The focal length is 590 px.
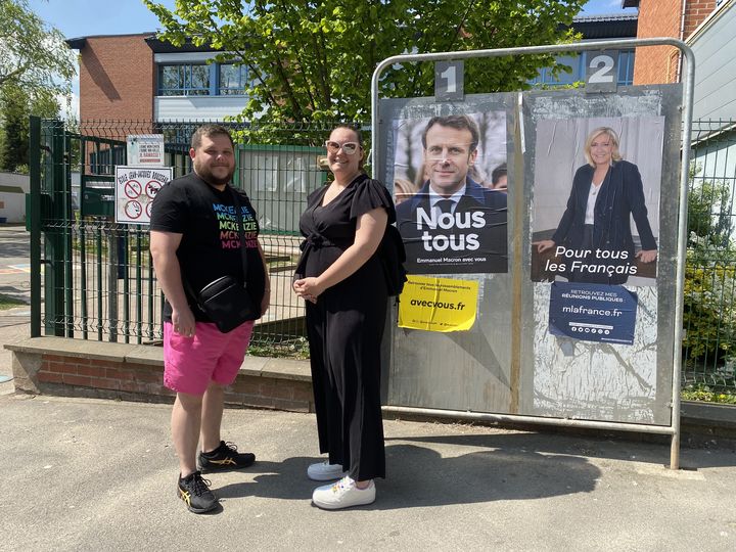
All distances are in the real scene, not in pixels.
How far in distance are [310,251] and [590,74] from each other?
6.46 feet

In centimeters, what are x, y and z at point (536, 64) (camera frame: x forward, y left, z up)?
(682, -194, 244)

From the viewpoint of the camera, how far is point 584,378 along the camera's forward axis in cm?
368

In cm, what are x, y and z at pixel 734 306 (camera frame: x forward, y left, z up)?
(447, -277, -23)

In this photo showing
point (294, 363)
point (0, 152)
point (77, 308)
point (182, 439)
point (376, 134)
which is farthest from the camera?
point (0, 152)

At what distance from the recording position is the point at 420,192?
3.81 m

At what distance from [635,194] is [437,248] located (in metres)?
1.22

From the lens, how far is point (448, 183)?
3756mm

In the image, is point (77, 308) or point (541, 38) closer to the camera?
point (541, 38)

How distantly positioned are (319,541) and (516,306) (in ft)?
6.03

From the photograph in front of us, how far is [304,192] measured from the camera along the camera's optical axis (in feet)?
15.8

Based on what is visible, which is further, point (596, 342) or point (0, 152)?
point (0, 152)

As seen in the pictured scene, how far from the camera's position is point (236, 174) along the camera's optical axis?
4.91 metres

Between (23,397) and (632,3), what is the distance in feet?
77.9

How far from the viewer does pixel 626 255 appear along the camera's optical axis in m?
3.52

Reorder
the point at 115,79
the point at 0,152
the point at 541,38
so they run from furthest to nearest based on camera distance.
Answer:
the point at 0,152, the point at 115,79, the point at 541,38

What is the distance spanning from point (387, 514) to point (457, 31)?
5156mm

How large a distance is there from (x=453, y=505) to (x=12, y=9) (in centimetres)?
2607

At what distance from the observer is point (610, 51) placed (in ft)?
11.6

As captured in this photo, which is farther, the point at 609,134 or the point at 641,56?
the point at 641,56

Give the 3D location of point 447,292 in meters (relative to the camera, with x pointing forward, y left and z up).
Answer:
(3.82, -0.51, -0.11)

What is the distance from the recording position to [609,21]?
24.6 meters
